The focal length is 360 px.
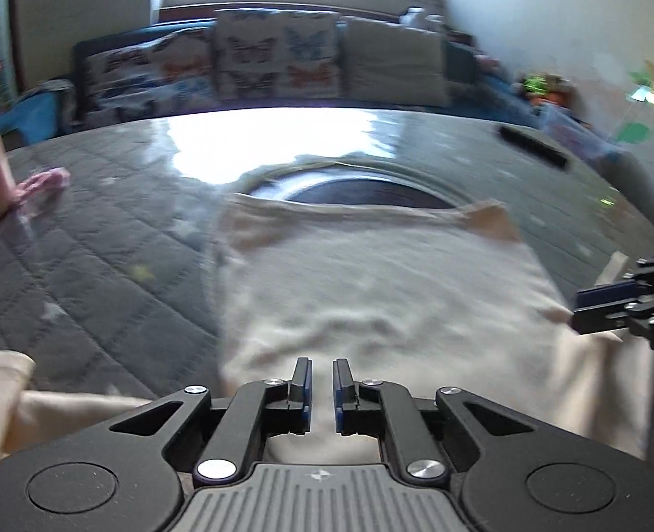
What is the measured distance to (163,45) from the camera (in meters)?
1.28

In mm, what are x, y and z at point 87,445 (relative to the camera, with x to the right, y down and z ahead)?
(-50, 37, 55)

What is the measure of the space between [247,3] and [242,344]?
7.573 ft

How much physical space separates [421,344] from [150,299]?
19.2 cm

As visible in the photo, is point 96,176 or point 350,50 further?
point 350,50

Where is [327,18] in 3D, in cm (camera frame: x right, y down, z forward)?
(0.5, -121.9, 146.2)

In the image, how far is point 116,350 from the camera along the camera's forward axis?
7.78 inches

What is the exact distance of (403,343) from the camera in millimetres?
233

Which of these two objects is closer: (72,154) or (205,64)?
(72,154)

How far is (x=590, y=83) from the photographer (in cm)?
134.3

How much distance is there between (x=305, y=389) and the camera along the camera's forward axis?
0.11 metres

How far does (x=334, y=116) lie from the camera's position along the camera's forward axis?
53.1 cm

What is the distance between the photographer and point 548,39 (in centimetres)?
150.1

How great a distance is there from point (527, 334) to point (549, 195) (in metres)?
0.31

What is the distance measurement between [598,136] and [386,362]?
1948 mm

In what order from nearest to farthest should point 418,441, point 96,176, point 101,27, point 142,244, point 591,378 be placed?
point 418,441 < point 591,378 < point 142,244 < point 96,176 < point 101,27

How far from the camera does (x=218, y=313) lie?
9.11 inches

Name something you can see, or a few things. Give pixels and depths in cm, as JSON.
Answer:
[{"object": "pink cloth scrap", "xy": [42, 182], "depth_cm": 29.8}, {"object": "cream garment", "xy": [382, 288], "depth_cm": 26.9}, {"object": "grey quilted table", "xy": [92, 250], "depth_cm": 25.8}]
